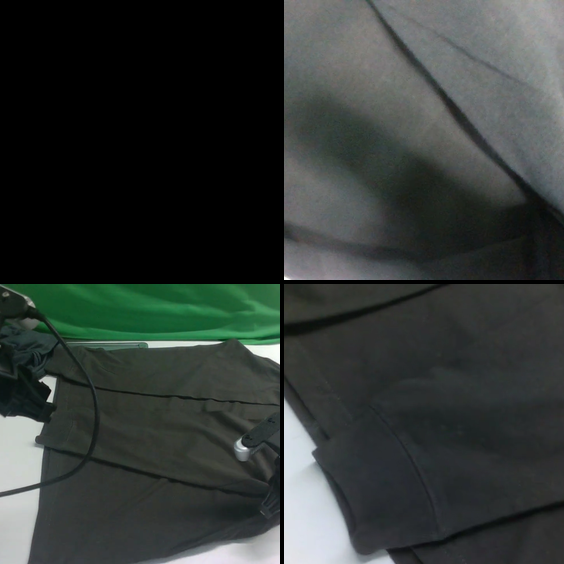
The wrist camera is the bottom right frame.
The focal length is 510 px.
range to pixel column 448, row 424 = 34.7 cm
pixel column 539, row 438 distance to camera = 33.8 cm
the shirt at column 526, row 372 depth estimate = 35.4 cm
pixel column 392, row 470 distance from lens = 34.0 cm
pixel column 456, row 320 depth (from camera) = 37.3 cm
